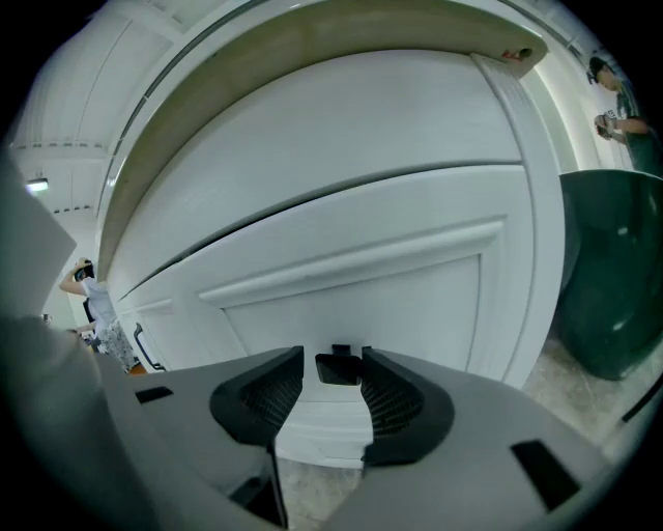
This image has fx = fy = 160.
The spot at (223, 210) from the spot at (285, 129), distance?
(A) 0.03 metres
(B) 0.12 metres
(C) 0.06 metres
(C) 0.06 metres

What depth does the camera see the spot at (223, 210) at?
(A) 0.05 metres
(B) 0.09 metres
(B) 0.09 metres

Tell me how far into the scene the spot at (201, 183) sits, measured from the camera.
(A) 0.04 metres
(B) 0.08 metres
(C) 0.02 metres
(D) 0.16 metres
(B) 0.08 metres

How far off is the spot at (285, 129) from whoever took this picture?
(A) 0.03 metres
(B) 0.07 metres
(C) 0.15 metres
(B) 0.07 metres

